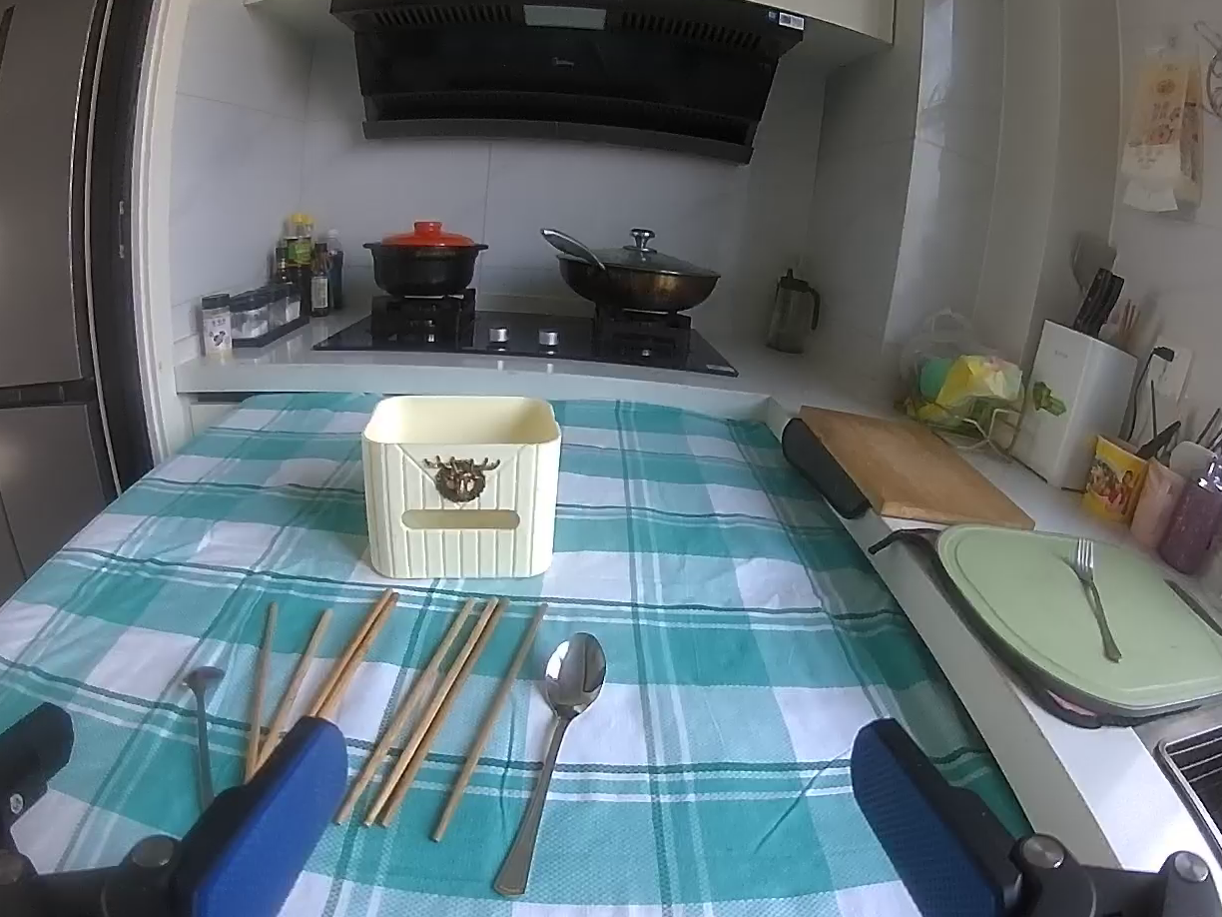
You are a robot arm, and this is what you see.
Is the wooden board near (908, 471) closer to the image's right edge than to its left edge?
yes

I want a half-size crop that excludes the part of the wooden board near (908, 471). Which half do I discard, left or right?
right

